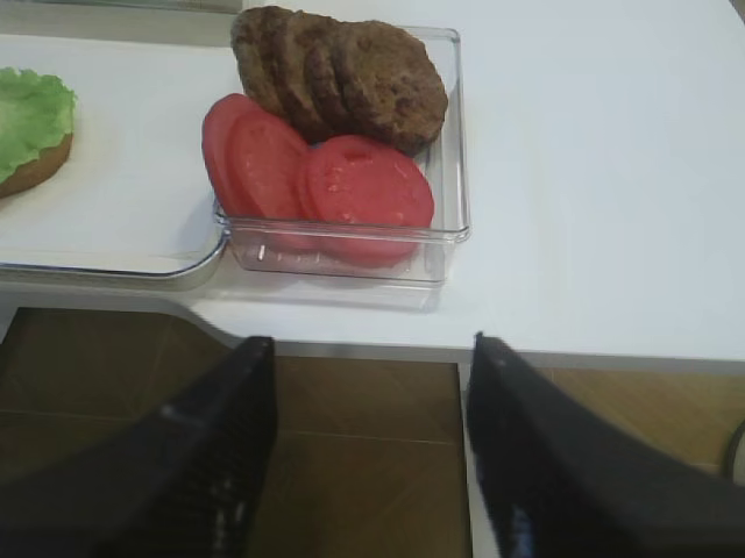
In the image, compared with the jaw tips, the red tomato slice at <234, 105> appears higher.
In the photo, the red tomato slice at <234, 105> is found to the left of the gripper.
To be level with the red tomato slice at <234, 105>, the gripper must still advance 0.222 meters.
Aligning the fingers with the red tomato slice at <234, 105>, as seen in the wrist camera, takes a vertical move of 0.032 meters up.
